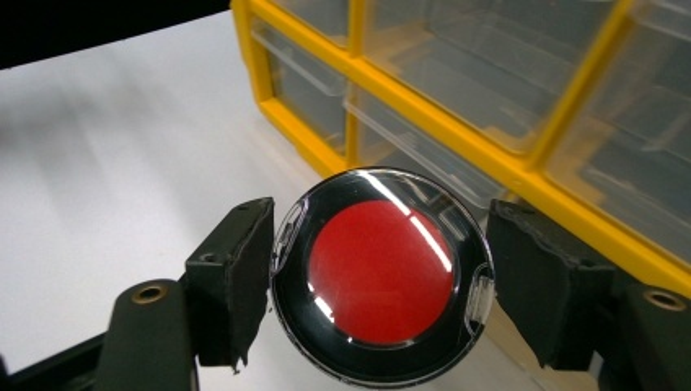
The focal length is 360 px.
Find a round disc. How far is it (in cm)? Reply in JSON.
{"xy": [380, 272], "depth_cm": 8.4}
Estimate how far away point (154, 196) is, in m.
0.30
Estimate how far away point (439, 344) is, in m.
0.08
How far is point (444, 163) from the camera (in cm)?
18.8
